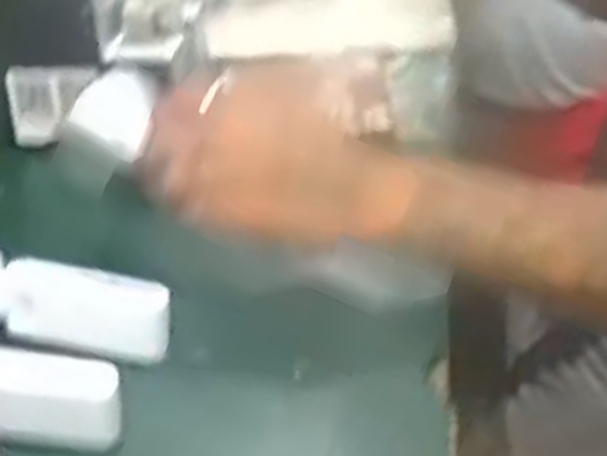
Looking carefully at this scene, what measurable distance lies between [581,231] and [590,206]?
0.051 ft

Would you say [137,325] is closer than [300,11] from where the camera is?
Yes

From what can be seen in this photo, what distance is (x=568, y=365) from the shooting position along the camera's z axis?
35.82 inches

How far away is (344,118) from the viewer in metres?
0.88

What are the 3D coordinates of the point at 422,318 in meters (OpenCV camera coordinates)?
(0.068, 0.052, 0.694)

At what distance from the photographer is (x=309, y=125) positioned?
0.72 m

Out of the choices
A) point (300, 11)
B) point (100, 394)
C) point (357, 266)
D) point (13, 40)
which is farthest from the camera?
point (300, 11)

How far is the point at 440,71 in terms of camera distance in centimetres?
105.2

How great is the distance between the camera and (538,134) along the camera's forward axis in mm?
1669

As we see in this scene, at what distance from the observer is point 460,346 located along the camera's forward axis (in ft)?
3.37

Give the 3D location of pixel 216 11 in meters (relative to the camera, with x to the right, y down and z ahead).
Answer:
(-0.089, -0.224, 1.212)

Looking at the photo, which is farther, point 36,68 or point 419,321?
point 36,68

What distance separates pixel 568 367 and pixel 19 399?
1.472 feet

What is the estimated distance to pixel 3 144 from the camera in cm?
93.3

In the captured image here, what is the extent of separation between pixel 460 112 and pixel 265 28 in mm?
533

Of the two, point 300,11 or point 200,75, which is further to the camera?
point 300,11

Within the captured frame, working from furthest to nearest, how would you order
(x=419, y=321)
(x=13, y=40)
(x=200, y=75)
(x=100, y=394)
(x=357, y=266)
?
(x=200, y=75), (x=13, y=40), (x=357, y=266), (x=419, y=321), (x=100, y=394)

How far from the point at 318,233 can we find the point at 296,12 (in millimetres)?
504

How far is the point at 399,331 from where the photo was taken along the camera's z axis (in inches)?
27.38

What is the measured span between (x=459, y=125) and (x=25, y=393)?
1.13 meters

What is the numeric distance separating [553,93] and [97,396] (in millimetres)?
1085

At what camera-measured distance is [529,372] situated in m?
0.97

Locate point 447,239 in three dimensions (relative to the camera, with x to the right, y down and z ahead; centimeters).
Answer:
(8.3, 0.6, 70.0)
